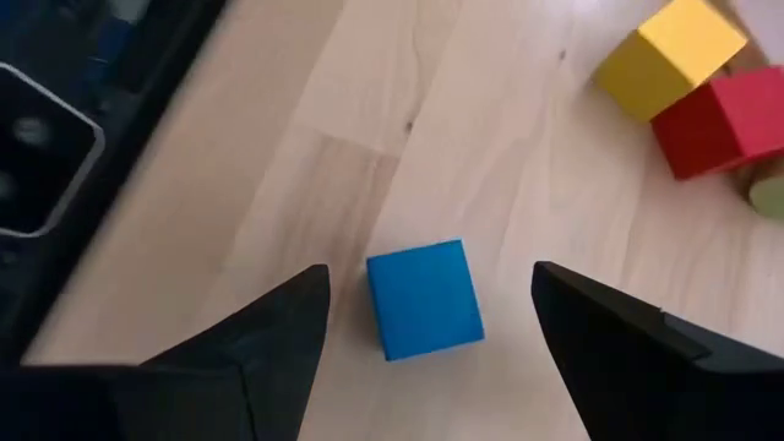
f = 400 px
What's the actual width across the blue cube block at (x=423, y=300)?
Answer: 2.9cm
